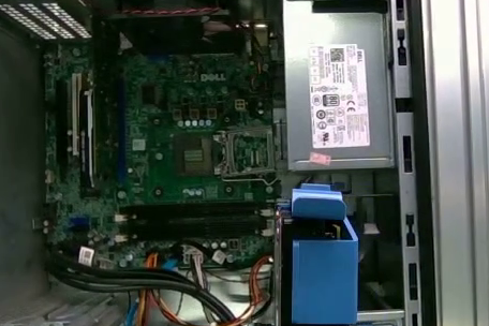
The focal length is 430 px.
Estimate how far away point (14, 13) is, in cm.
37.4
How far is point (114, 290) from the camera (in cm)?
37.3
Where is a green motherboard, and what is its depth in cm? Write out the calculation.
Position in the image: (160, 158)
Edges: (46, 155), (275, 157)
Size in pixels = √((275 - 46)² + (157 - 155)²) = 229 px
True size ≈ 24.2 cm
Distance from the camera = focal length × true size / size in pixels = 430 × 24.2 / 229 = 45.4 cm
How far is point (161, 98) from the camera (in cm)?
45.2
